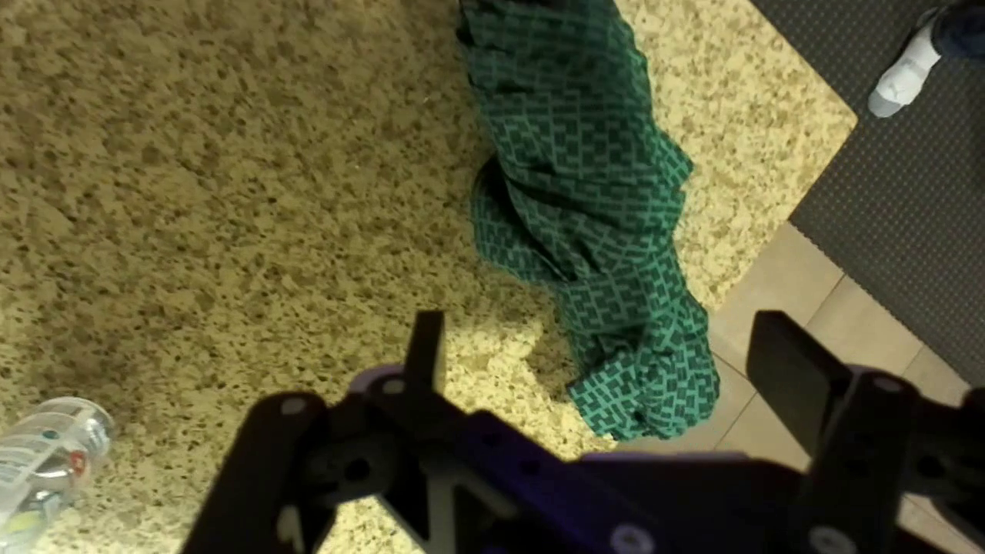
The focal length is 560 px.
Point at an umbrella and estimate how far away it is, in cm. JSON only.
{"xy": [585, 176], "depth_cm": 21.1}
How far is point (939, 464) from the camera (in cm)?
11.3
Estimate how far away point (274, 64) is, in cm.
23.0
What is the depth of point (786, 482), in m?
0.09
